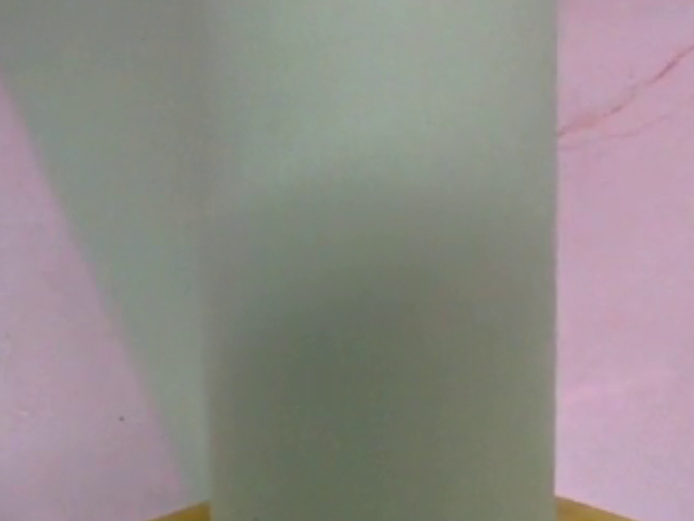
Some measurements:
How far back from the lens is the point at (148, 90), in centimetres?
~13.1 centimetres

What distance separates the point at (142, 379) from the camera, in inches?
~5.5 inches

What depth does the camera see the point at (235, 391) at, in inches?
~2.3 inches

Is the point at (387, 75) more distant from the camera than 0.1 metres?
no

